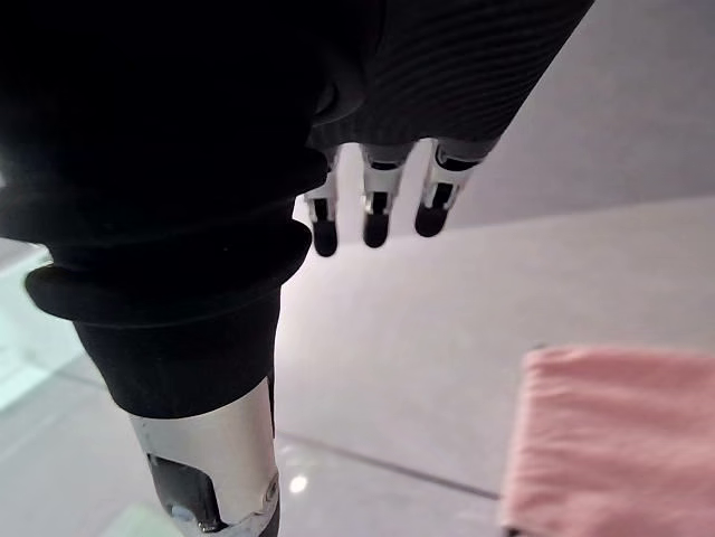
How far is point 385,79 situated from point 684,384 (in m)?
0.713

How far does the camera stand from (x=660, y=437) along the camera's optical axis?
0.478 metres

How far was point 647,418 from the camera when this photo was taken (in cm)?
50.7

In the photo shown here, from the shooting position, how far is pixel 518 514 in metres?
0.416

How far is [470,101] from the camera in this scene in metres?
0.092

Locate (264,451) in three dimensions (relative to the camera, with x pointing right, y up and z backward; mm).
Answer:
(-28, -57, -112)

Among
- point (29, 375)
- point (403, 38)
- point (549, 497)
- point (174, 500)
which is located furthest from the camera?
point (29, 375)

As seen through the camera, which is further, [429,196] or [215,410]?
[429,196]

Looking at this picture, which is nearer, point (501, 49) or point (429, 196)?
point (501, 49)

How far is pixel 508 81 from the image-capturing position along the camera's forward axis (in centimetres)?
8.8

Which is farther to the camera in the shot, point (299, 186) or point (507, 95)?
point (507, 95)

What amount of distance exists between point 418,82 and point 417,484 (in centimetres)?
60.4

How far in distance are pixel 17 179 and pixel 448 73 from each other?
0.090m

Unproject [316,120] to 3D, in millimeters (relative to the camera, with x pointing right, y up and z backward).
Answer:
(-6, 32, -67)

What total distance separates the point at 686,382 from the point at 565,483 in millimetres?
293

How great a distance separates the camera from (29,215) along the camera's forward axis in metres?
0.047

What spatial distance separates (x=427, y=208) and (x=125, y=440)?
0.950 metres

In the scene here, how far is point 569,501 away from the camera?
1.355ft

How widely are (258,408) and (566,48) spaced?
1.040 metres

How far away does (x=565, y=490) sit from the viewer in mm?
423

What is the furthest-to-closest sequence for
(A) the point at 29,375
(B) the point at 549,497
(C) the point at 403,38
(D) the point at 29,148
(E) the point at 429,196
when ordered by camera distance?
(A) the point at 29,375, (B) the point at 549,497, (E) the point at 429,196, (C) the point at 403,38, (D) the point at 29,148

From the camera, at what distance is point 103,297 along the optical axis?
2.24 inches

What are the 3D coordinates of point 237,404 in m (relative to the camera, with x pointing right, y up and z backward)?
(-0.035, -0.038, -0.105)
